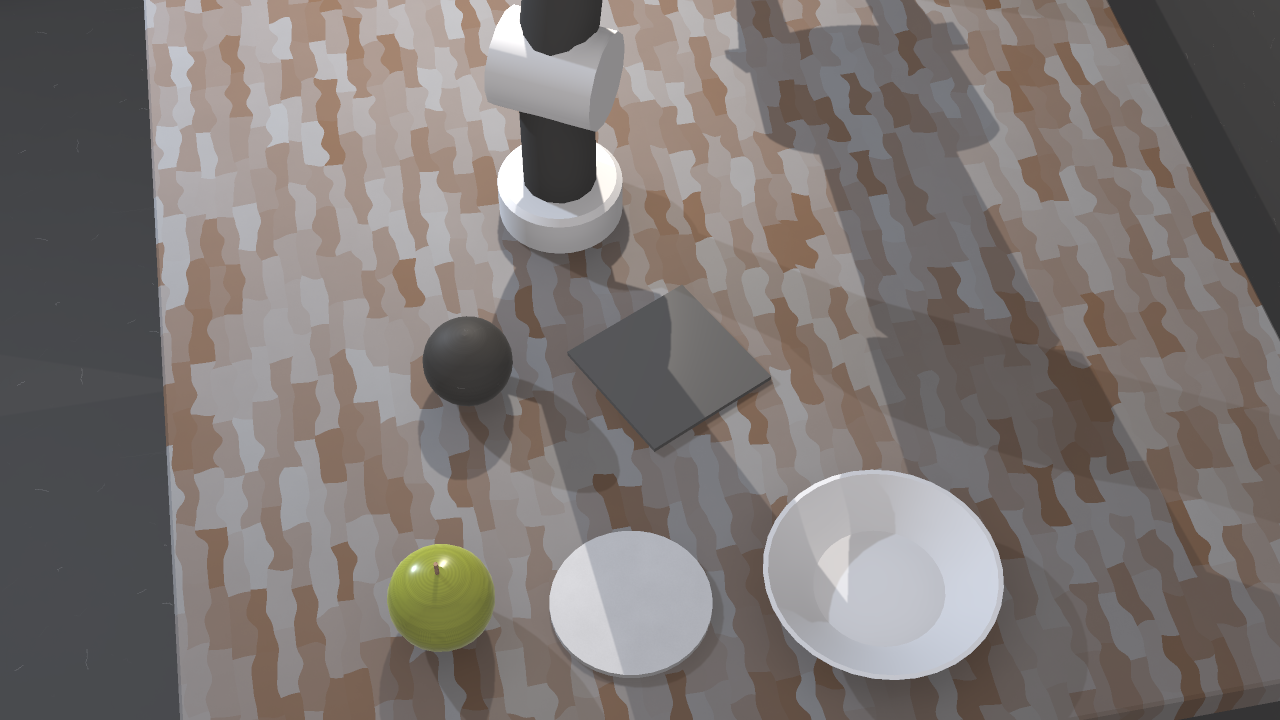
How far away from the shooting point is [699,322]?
3.913ft

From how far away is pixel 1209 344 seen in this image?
1189 millimetres

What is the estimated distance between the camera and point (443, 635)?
1.017 meters

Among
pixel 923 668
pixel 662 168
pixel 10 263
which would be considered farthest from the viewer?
pixel 10 263

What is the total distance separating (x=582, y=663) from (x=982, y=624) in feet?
0.760

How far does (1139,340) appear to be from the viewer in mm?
1191

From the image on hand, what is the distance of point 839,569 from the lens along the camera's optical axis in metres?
1.082

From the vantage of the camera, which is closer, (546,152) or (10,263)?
(546,152)

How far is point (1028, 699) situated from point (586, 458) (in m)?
0.304

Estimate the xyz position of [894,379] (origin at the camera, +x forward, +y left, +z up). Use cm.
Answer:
(117.1, -16.5, -1.3)

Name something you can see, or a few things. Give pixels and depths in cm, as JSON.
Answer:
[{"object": "tile", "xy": [668, 367], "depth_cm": 117.1}, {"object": "plate", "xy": [883, 574], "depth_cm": 108.0}]

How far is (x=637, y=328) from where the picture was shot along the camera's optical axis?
1189 millimetres

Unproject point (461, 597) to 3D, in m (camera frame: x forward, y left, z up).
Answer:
(1.015, 0.100, -0.133)

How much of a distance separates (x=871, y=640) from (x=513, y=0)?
593 mm

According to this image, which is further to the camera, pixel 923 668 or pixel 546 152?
pixel 546 152

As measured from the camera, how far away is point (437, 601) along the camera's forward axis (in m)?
1.012

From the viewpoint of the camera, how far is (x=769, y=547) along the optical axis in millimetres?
1068

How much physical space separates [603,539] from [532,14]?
12.71 inches
